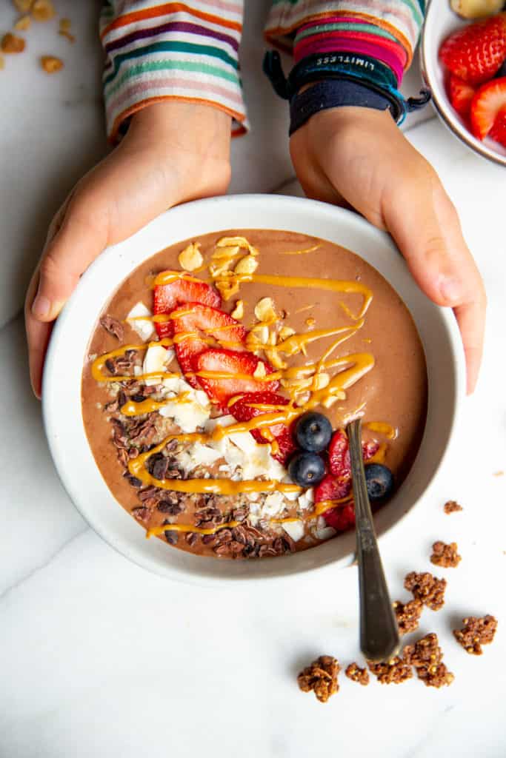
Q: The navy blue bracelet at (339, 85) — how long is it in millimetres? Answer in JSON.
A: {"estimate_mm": 69}
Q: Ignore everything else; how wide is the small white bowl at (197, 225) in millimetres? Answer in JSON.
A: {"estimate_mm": 166}
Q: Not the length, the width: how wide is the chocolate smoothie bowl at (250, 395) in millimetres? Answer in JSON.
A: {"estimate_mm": 164}
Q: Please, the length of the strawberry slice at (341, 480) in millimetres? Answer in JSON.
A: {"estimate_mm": 38}
